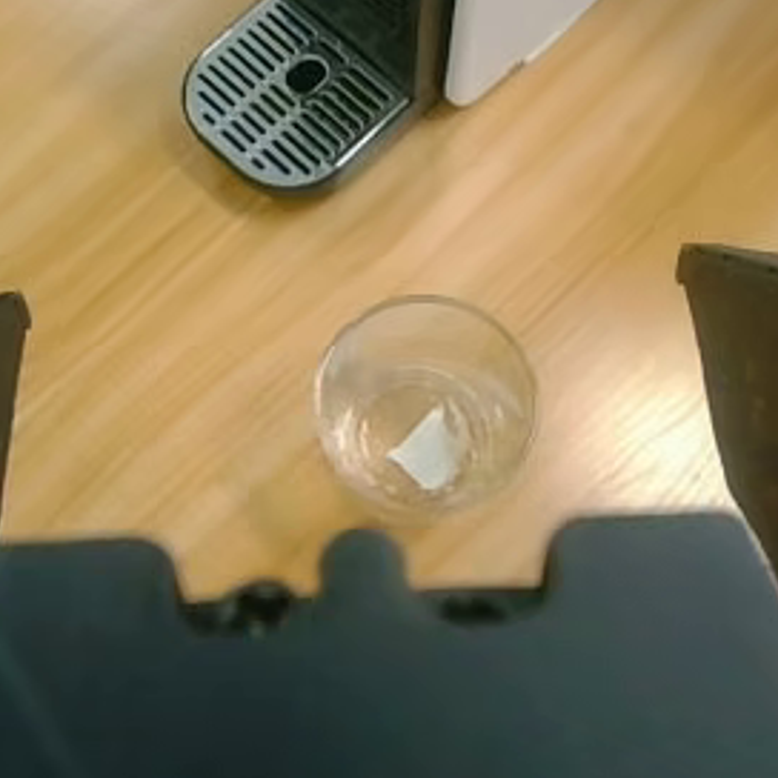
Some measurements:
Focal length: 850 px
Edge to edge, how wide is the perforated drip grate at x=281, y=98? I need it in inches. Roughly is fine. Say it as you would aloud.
Three inches
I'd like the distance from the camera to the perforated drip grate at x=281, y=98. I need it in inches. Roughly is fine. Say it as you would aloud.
Fourteen inches
